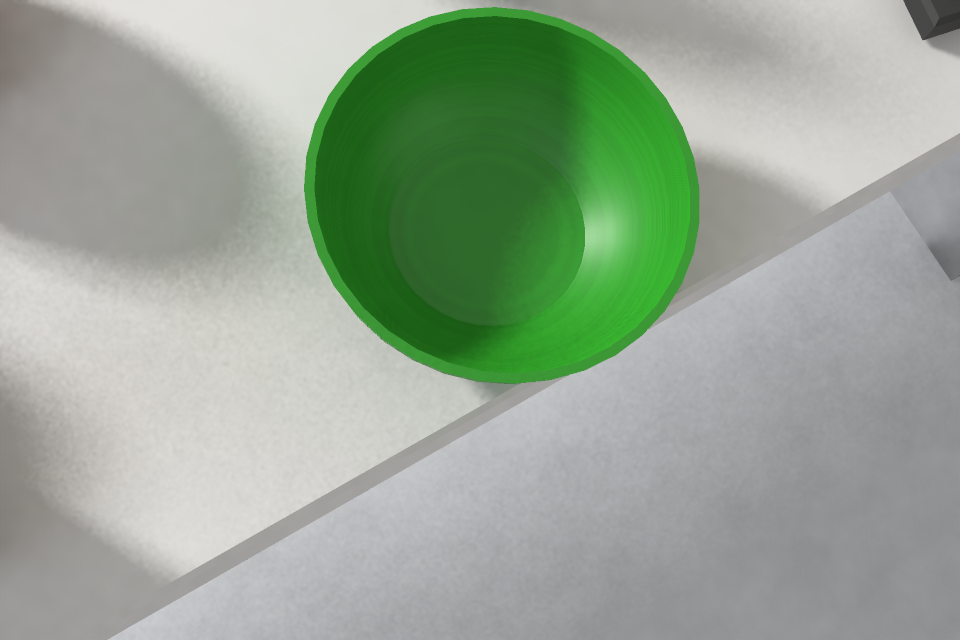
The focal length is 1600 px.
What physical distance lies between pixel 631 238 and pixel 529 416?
0.689m

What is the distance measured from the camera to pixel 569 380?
3.919 ft

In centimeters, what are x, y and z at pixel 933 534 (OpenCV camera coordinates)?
(34.0, 16.1, 119.9)

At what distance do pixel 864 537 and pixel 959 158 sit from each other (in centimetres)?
28.8

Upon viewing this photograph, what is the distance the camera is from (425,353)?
1.489 feet

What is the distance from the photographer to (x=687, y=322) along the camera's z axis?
122.0 cm

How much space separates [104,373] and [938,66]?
0.976 ft

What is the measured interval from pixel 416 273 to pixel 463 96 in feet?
0.193

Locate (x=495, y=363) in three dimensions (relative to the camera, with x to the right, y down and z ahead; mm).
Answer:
(5, 13, 478)

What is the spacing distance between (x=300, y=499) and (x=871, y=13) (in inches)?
10.15

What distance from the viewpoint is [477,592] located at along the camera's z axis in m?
1.141

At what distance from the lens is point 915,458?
1214mm

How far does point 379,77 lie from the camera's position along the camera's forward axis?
487 mm

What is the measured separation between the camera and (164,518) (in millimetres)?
472

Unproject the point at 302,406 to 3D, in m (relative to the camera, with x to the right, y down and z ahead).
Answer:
(-0.054, 0.026, 0.487)

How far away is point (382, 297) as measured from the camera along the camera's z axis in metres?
0.485

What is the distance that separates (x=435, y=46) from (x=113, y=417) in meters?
0.149

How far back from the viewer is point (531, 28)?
0.491 meters
